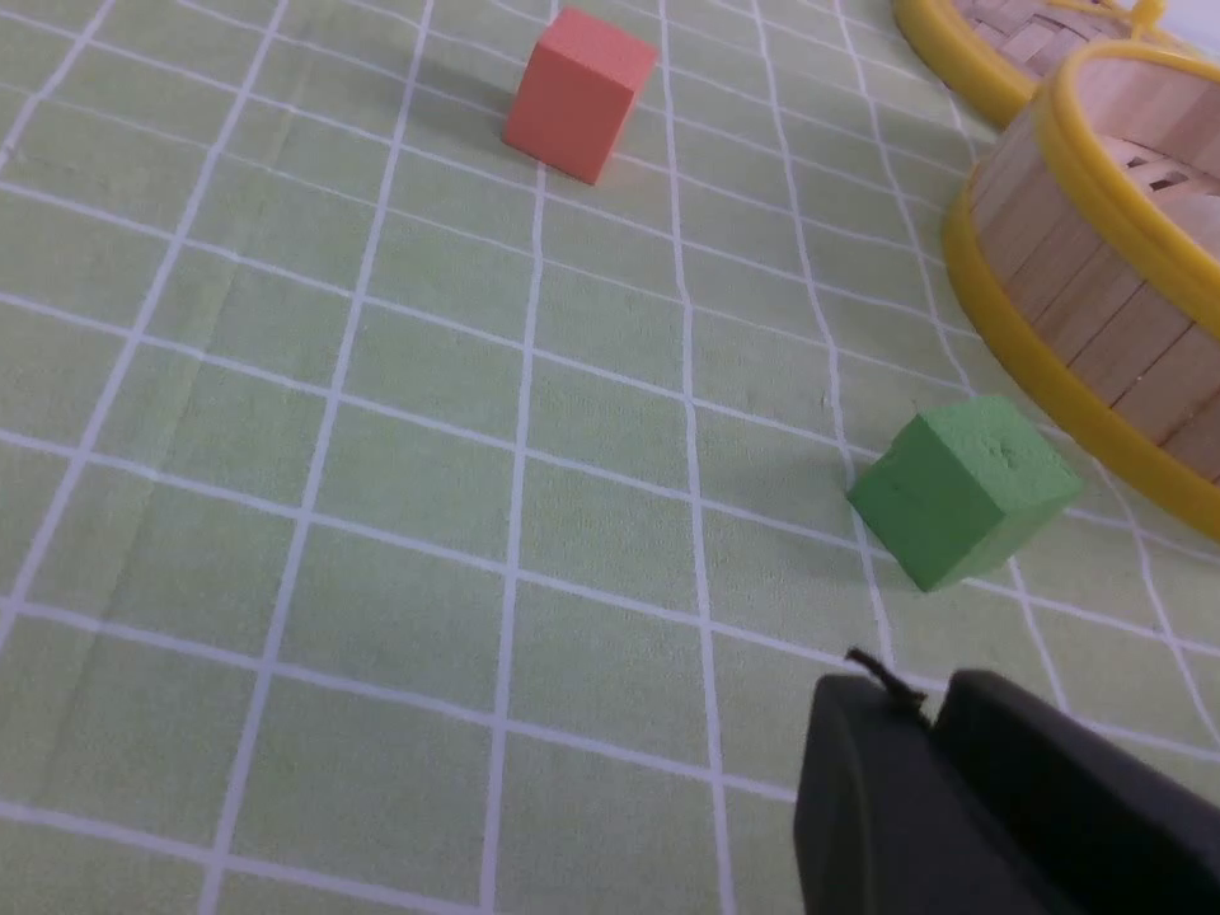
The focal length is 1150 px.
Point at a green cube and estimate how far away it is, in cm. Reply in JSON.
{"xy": [966, 484], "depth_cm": 28.3}
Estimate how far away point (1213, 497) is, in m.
0.354
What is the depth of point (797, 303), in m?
0.373
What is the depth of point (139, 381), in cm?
26.3
